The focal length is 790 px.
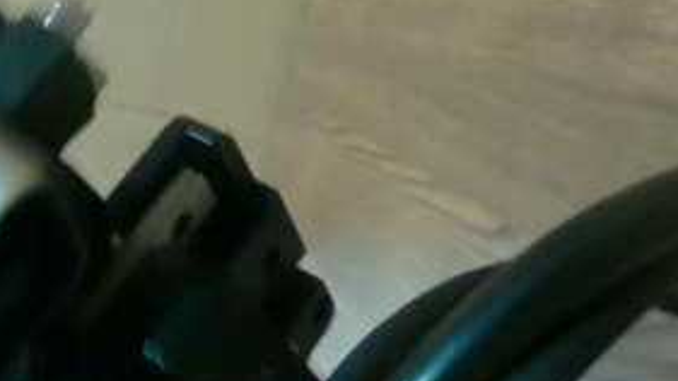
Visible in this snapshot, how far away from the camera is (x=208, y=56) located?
85.7cm

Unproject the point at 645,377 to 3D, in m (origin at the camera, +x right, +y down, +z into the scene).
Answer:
(0.135, 0.083, 0.354)

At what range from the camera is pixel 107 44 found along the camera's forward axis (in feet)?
2.678

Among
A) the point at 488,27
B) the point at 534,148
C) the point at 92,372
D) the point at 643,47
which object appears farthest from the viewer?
the point at 488,27

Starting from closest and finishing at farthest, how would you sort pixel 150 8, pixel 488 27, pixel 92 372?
pixel 92 372, pixel 488 27, pixel 150 8

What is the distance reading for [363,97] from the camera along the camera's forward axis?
2.256ft

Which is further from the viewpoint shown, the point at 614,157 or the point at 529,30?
the point at 529,30

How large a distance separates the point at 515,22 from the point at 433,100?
0.097 m

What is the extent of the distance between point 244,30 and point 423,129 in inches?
13.95

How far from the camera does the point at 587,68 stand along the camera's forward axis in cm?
42.7

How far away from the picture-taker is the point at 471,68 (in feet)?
1.754

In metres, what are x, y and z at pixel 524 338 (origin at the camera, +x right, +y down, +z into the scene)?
(0.017, 0.014, 0.073)

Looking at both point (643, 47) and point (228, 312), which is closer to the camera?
point (228, 312)

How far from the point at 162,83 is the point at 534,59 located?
48.8cm

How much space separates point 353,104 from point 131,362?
585 millimetres

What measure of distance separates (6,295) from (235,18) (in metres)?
0.783

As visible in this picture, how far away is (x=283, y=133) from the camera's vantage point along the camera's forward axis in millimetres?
860

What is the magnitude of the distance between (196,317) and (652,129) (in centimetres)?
30.5

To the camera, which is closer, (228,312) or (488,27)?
(228,312)

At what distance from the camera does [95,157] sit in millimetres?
840

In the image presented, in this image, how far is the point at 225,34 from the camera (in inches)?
33.71

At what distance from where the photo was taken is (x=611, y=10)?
0.418 metres

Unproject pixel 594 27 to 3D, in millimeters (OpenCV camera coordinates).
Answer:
(137, -88, 429)
